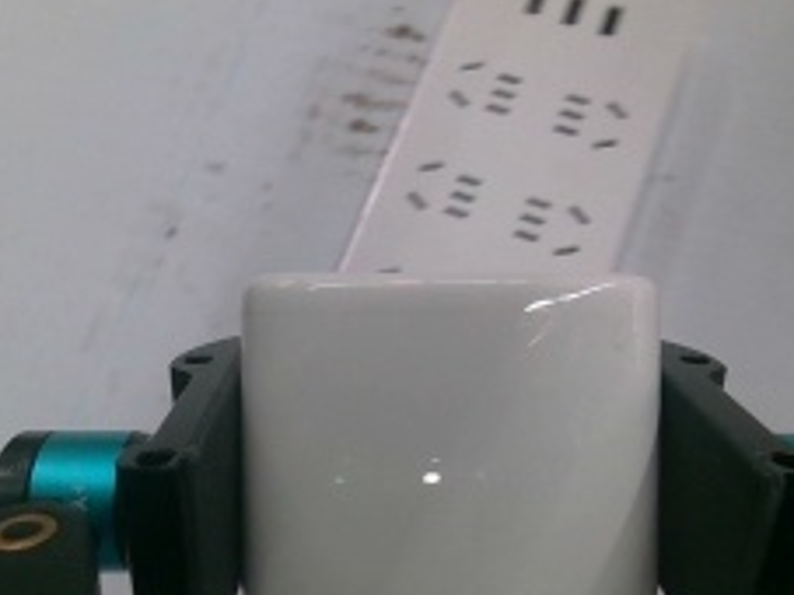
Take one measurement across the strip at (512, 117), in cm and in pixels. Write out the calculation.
Physical size ~ 8.5 cm
Edge pixels: (418, 84), (645, 165)
Apparent size = sqrt((645 - 418)**2 + (165 - 84)**2) = 241 px
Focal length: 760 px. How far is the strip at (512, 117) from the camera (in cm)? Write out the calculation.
Distance from the camera = focal length * physical size / apparent size = 760 * 8.5 / 241 = 26.8 cm
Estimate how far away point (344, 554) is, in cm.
8.8
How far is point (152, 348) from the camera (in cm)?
28.9
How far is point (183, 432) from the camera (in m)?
0.079
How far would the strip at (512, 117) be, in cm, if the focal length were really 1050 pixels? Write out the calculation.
Distance from the camera = focal length * physical size / apparent size = 1050 * 8.5 / 241 = 37.0 cm
